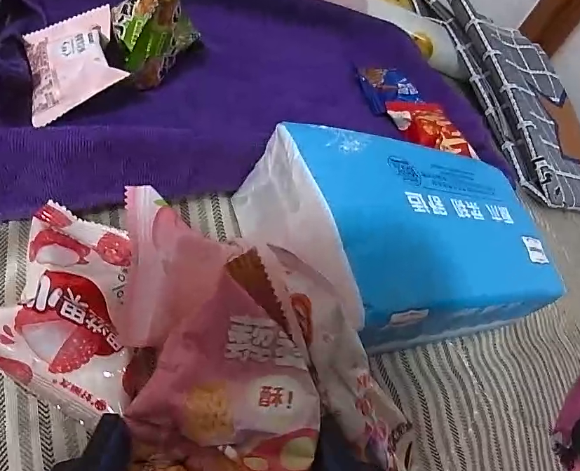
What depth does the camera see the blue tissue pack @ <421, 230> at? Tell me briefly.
Roughly 157 millimeters from the viewpoint.
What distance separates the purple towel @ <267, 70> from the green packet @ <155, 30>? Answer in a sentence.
I'd say 105 millimeters.
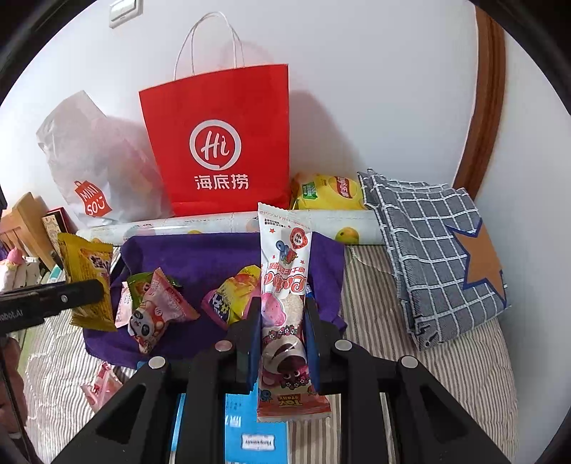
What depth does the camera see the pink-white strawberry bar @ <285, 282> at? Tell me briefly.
Roughly 112 millimeters from the viewpoint.
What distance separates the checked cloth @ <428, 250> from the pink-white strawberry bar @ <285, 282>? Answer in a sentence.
I'd say 301 millimeters.
